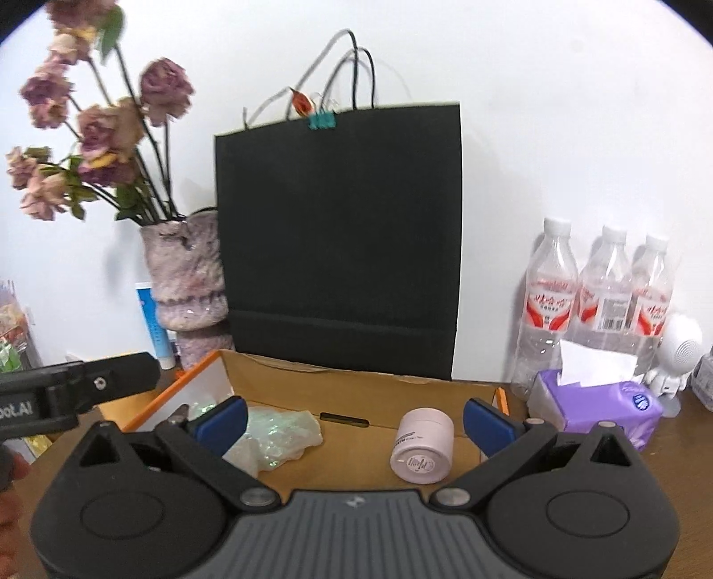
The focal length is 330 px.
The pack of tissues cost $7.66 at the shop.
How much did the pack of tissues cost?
It cost $7.66.
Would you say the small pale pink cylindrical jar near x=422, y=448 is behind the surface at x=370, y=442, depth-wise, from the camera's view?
No
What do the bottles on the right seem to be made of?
They seem to be made of clear plastic.
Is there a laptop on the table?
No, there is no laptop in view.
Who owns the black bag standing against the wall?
I can't tell from the photo who owns the black bag.
